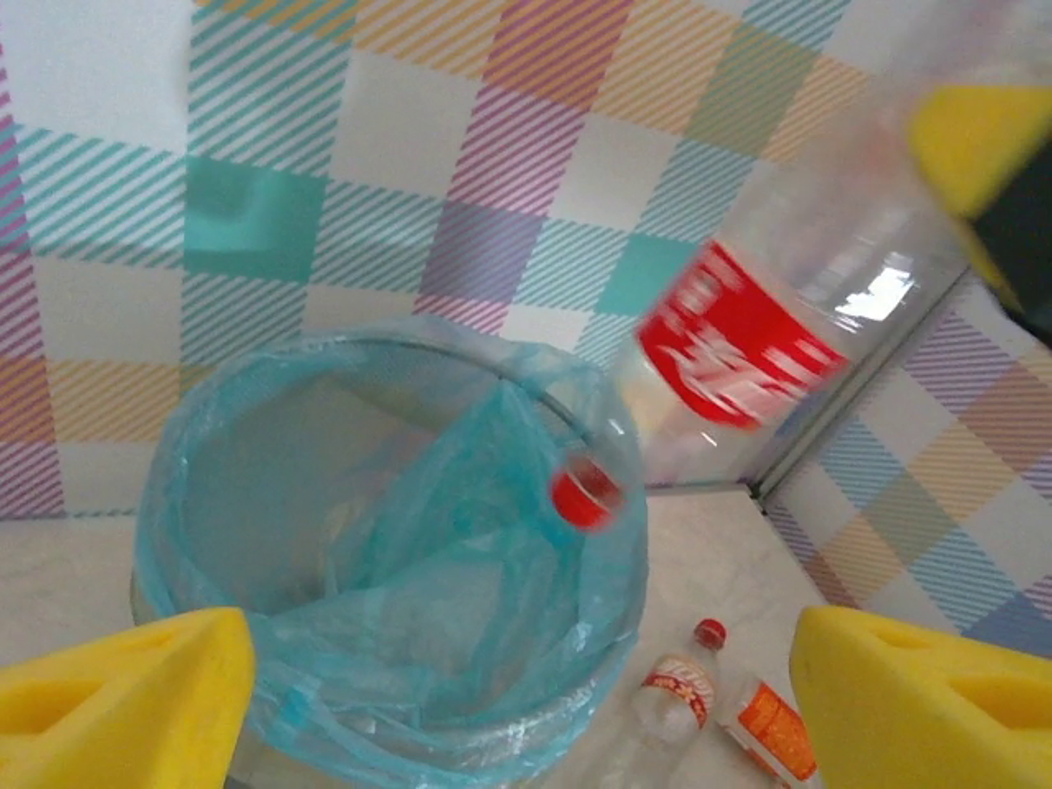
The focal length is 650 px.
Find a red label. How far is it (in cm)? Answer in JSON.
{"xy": [740, 360], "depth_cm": 21.6}
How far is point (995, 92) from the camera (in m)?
0.170
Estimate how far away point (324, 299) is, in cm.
51.0
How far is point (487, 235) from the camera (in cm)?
51.9
